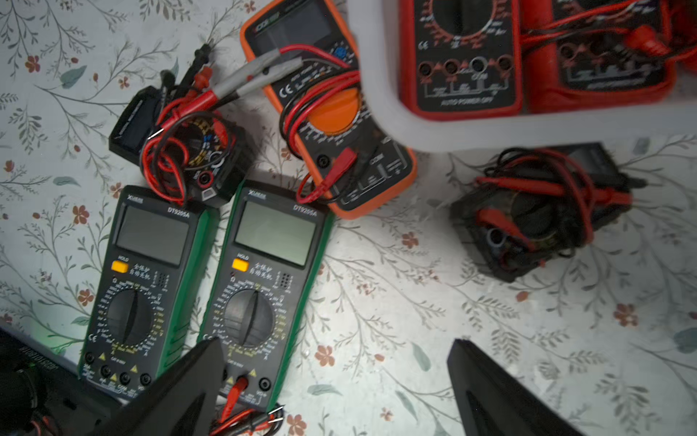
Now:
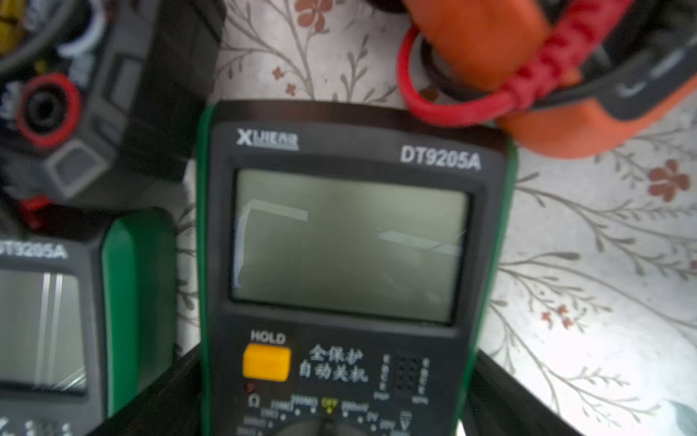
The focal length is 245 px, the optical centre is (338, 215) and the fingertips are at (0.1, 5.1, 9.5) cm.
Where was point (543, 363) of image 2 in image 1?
[355, 310]
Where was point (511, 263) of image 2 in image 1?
[346, 261]
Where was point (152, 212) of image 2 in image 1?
[216, 210]
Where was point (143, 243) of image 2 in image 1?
[210, 219]
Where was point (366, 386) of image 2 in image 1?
[270, 282]
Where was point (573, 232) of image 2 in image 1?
[372, 253]
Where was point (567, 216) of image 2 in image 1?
[370, 246]
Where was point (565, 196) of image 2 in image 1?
[370, 238]
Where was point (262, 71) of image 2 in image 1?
[265, 168]
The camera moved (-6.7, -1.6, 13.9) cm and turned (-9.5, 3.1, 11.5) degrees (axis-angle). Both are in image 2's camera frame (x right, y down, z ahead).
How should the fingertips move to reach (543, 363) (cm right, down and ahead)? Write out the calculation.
In image 1: (355, 310)
Lens distortion: small
Without the rotation = (355, 310) rotated by (9.5, -3.1, -11.5) degrees = (355, 262)
Parallax in x = 355 − 543 = -188 px
Pixels from centre = 355 − 338 = 17 px
Depth = (focal length × move right − pixels from centre × move ahead) ÷ parallax = (245 × (-6.7) − 17 × 13.9) ÷ (-188) = (-1641.5 − 236.3) ÷ (-188) = -1877.8 ÷ (-188) = 10.0 cm
Right of the camera ≈ 8.4 cm
Down from the camera ≈ 5.6 cm
Offset = (right, down, depth) − fingertips = (8.4, 5.6, 10.0) − (0.1, 5.1, 9.5) = (8.3, 0.5, 0.5) cm
Would the fingertips close on that exact spot? no
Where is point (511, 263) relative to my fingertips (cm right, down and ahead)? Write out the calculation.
In image 1: (346, 261)
Lens distortion: small
Without the rotation = (346, 261) rotated by (9.5, -3.1, -11.5) degrees = (338, 219)
Parallax in x = 338 − 511 = -173 px
Pixels from centre = 338 − 338 = 0 px
Depth = (focal length × move right − pixels from centre × move ahead) ÷ parallax = (245 × (-6.7) − 0 × 13.9) ÷ (-173) = (-1641.5 − 0) ÷ (-173) = -1641.5 ÷ (-173) = 9.5 cm
Right of the camera = (x − centre x) × depth ÷ focal length = (511 − 338) × 9.5 ÷ 245 = 6.7 cm
Down from the camera = (y − centre y) × depth ÷ focal length = (263 − 215) × 9.5 ÷ 245 = 1.9 cm
Offset = (right, down, depth) − fingertips = (6.7, 1.9, 9.5) − (0.1, 5.1, 9.5) = (6.6, -3.2, 0.0) cm
Would the fingertips close on that exact spot? no
